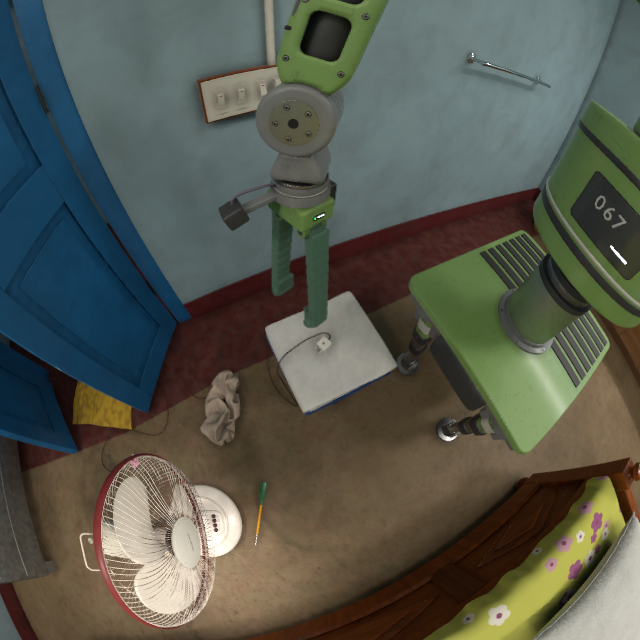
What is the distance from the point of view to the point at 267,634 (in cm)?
54.9

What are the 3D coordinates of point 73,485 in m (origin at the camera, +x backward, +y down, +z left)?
(-0.799, 0.723, 1.077)

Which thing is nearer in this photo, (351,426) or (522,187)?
(351,426)

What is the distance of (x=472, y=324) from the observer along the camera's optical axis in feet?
2.092

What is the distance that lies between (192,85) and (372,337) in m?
0.821

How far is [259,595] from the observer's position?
2.248 ft

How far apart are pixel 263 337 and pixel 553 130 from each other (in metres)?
2.165

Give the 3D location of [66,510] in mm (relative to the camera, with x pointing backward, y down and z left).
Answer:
(-733, 840, 1118)

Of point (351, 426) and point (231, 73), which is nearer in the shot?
point (231, 73)

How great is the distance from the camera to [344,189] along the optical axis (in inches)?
39.94

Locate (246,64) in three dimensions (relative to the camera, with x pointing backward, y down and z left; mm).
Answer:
(-493, -612, 176)

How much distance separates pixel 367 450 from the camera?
970 mm

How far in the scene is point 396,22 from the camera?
491 millimetres

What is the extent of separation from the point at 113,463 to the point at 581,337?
5.672 ft

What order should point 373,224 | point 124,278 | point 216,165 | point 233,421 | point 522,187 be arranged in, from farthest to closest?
point 522,187
point 373,224
point 233,421
point 124,278
point 216,165

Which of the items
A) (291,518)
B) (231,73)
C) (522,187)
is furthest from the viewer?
(522,187)

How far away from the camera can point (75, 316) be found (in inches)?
23.21

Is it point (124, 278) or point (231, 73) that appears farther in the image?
point (124, 278)

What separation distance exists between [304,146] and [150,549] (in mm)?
729

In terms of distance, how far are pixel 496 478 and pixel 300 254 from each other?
1248mm

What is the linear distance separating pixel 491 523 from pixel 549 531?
295 mm

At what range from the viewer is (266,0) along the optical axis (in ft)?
1.151

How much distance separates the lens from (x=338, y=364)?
0.788 meters
